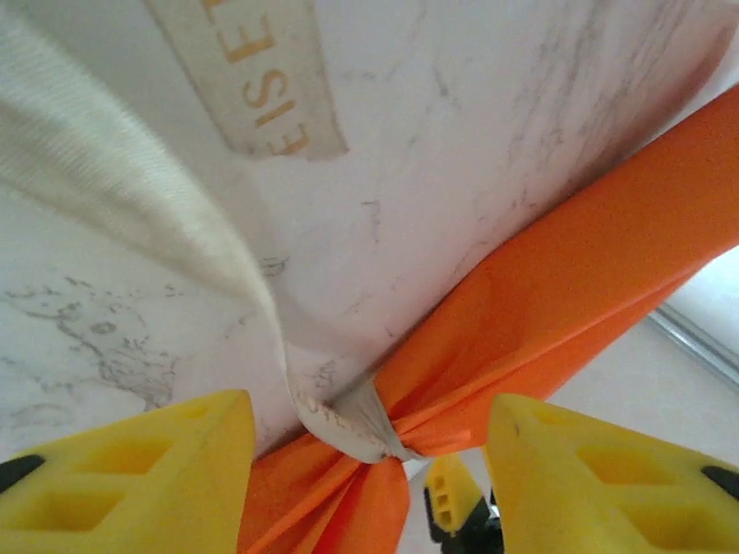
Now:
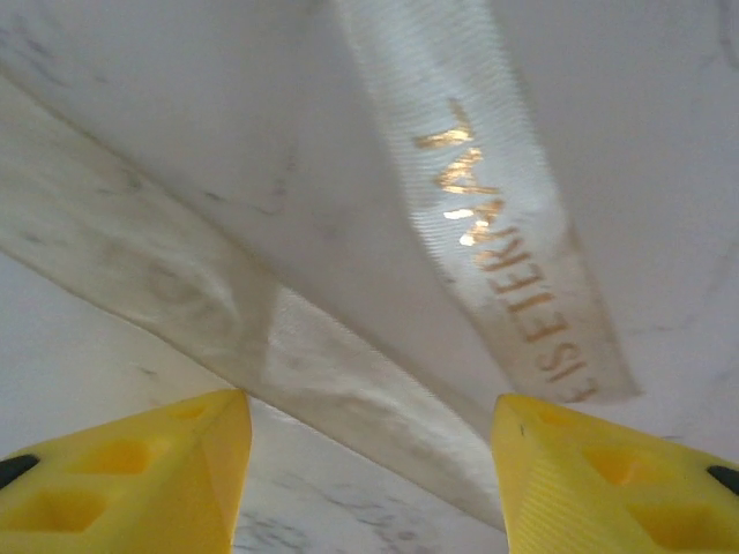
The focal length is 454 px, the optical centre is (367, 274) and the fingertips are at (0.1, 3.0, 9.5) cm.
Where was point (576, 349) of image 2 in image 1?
[285, 79]
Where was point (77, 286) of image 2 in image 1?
out of view
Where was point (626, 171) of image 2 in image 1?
out of view
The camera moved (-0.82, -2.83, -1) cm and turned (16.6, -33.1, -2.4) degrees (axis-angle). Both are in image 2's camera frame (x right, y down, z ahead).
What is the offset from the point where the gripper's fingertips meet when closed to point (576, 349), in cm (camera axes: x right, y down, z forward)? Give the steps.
In image 1: (285, 79)
Lens distortion: small
With the camera's turn undone = (285, 79) rotated by (-16.6, 33.1, 2.4) degrees = (562, 219)
Parallax in y = 219 − 349 = -130 px
Pixels from centre = 219 − 274 = -55 px
Depth = (focal length × move down − pixels from centre × move ahead) ÷ parallax = (454 × (-2.83) − (-55) × (-1)) ÷ (-130) = (-1284.82 − 55) ÷ (-130) = -1339.82 ÷ (-130) = 10.3 cm
Right of the camera = (x − centre x) × depth ÷ focal length = (576 − 367) × 10.3 ÷ 454 = 4.7 cm
Down from the camera = (y − centre y) × depth ÷ focal length = (349 − 274) × 10.3 ÷ 454 = 1.7 cm
From the fingertips = (right, down, depth) − fingertips = (4.7, 1.7, 10.3) − (0.1, 3.0, 9.5) = (4.6, -1.3, 0.8) cm
Between the fingers? maybe
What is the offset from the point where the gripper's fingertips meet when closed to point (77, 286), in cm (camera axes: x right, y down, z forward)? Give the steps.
In image 1: out of view, so can't triangulate
Depth by eye ≈ 7.6 cm
Right of the camera = (x − centre x) × depth ÷ focal length = (77 − 367) × 7.6 ÷ 454 = -4.9 cm
Down from the camera = (y − centre y) × depth ÷ focal length = (286 − 274) × 7.6 ÷ 454 = 0.2 cm
From the fingertips = (right, down, depth) − fingertips = (-4.9, 0.2, 7.6) − (0.1, 3.0, 9.5) = (-5.0, -2.8, -1.9) cm
Between the fingers? no
